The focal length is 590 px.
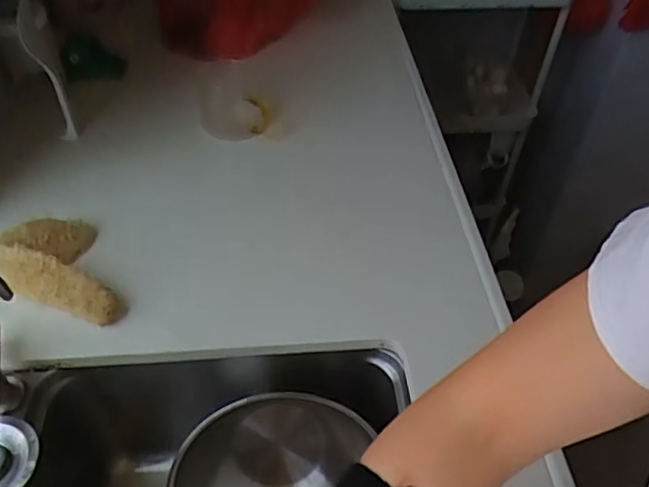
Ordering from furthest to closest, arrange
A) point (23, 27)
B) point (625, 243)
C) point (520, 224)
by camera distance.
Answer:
1. point (520, 224)
2. point (23, 27)
3. point (625, 243)

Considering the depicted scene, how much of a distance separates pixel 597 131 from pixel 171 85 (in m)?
1.054

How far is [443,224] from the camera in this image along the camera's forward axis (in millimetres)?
1084

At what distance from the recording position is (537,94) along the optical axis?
1.323 m

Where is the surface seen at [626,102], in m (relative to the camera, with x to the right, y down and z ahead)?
(0.689, -0.323, 1.359)

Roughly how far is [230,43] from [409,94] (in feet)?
1.274

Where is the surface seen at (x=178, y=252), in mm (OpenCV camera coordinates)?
(-247, 16, 1002)

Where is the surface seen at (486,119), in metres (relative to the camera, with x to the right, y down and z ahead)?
(0.373, -0.286, 1.369)

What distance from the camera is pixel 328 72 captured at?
1014 mm

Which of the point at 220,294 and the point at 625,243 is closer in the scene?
the point at 625,243

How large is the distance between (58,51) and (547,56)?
962 millimetres

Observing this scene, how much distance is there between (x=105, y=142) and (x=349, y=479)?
62.9 cm

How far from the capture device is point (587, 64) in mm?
1324

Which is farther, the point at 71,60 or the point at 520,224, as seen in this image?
the point at 520,224

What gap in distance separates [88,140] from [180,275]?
31.3 cm

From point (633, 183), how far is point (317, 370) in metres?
1.317

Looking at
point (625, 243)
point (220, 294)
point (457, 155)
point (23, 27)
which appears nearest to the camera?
point (625, 243)

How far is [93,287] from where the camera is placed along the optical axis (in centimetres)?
58.1

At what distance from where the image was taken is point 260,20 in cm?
99.2

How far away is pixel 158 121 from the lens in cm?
83.7

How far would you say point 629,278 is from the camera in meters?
0.268

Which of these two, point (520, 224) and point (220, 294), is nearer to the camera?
point (220, 294)

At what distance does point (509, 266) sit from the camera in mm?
1675
